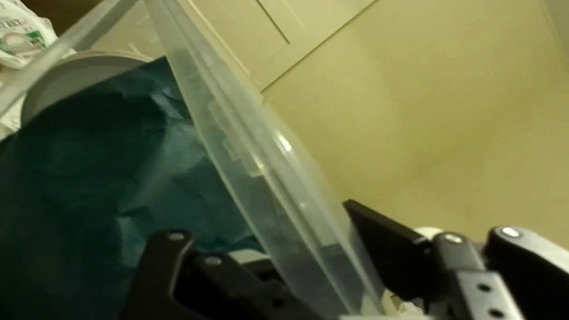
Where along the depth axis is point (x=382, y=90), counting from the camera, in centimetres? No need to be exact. ~230 centimetres
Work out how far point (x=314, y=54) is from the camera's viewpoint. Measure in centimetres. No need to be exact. ~218 centimetres
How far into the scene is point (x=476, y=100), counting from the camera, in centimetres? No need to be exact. ~235 centimetres
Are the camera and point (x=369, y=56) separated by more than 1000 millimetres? Yes
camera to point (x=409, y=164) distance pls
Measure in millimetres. ~2477 millimetres
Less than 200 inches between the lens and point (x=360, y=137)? Yes
